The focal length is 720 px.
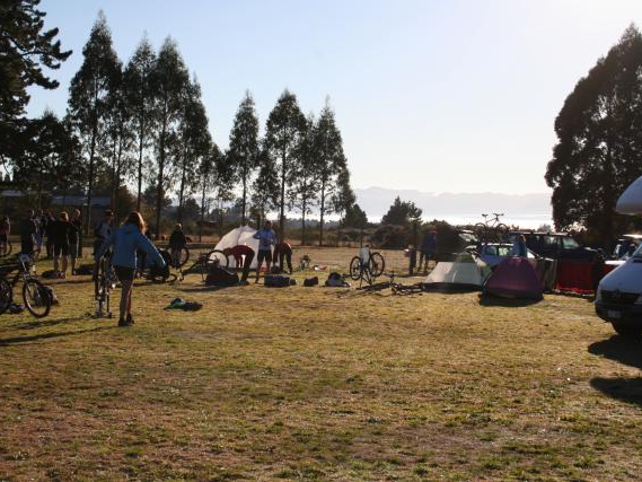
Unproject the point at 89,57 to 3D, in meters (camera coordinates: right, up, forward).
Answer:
(-15.45, 12.28, 47.53)

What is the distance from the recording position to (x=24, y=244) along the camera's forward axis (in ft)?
72.1

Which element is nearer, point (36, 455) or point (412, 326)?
point (36, 455)

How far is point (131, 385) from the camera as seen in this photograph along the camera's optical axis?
7.66 m

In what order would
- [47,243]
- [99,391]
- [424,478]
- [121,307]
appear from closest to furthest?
[424,478], [99,391], [121,307], [47,243]

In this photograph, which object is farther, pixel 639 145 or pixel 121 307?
pixel 639 145

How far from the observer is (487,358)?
32.7ft

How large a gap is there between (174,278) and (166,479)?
16.3 meters

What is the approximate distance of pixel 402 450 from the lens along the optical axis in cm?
566

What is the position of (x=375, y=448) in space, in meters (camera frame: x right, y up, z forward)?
(0.43, -1.65, 5.70)

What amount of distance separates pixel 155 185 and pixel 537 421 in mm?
48321

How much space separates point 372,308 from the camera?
1578 cm

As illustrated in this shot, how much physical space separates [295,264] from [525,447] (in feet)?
81.9

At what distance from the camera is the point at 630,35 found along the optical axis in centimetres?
4272

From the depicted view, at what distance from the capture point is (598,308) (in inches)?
475

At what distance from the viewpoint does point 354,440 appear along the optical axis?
5.90 m

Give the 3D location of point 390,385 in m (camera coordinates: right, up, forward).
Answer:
(0.78, -1.62, 8.01)

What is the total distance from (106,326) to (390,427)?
6.84 meters

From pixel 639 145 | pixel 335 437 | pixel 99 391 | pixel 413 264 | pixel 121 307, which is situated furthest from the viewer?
pixel 639 145

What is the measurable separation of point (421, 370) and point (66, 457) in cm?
483

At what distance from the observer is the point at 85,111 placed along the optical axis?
47.8 meters

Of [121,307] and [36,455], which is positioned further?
[121,307]

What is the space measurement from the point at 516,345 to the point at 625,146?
3462 cm
